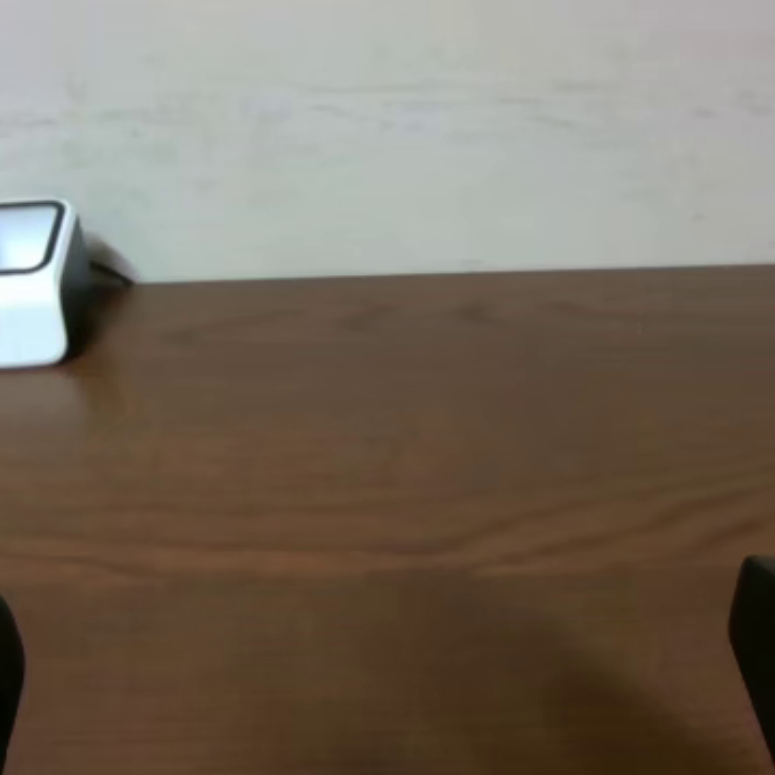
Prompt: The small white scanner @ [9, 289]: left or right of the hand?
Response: left

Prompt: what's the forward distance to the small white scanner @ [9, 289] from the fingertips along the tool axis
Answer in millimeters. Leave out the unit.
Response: 374

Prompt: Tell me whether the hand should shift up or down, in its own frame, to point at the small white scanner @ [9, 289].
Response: down

